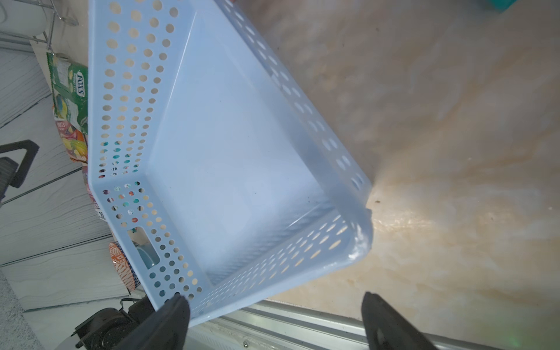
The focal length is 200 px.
pixel x=227, y=64 distance to camera:
195 millimetres
pixel x=146, y=17 distance from lens:
176 millimetres
pixel x=286, y=225 to pixel x=287, y=26 depth separation:
54 millimetres
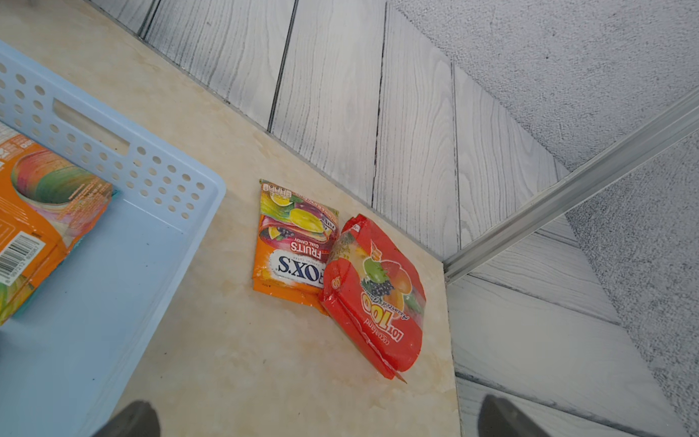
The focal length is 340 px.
pixel x=524, y=207 distance to camera:
601 millimetres
pixel x=41, y=419 distance from lens:
213 millimetres
pixel x=109, y=218 to pixel x=102, y=390 depth separation:
67 millimetres
